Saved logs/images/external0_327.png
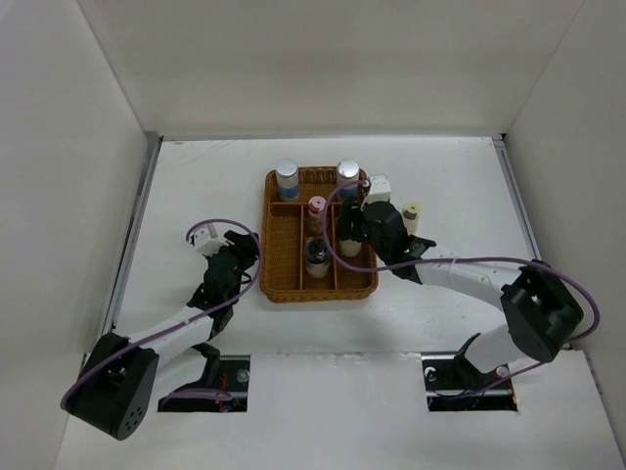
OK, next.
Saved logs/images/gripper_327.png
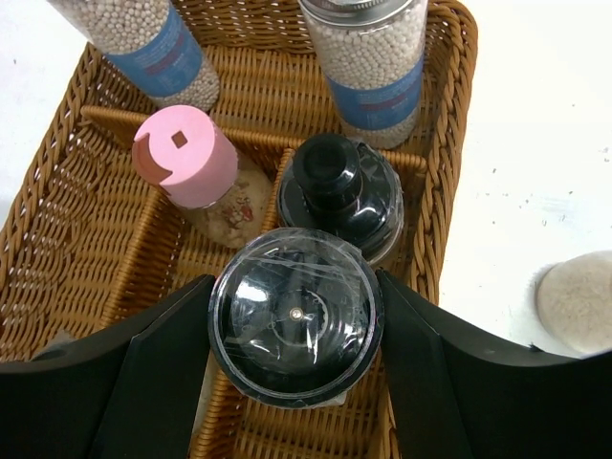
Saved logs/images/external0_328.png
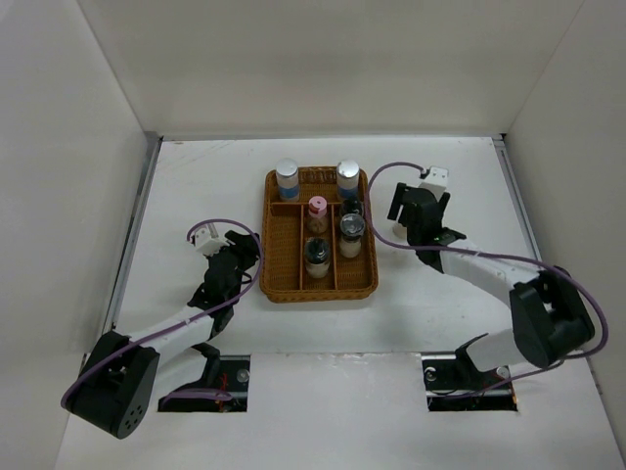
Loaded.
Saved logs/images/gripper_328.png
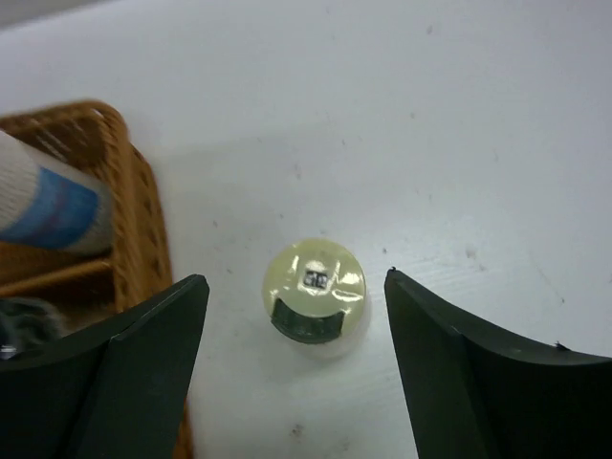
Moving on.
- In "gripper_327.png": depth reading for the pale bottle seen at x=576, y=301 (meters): 0.22
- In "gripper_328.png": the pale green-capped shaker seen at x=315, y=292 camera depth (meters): 0.17
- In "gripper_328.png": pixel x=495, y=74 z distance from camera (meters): 0.32
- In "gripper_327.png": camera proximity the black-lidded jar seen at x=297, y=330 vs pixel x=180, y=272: black-lidded jar seen at x=297, y=330
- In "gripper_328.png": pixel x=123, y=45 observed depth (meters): 0.36
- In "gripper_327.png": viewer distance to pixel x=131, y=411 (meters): 0.08
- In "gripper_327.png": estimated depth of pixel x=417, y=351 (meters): 0.09
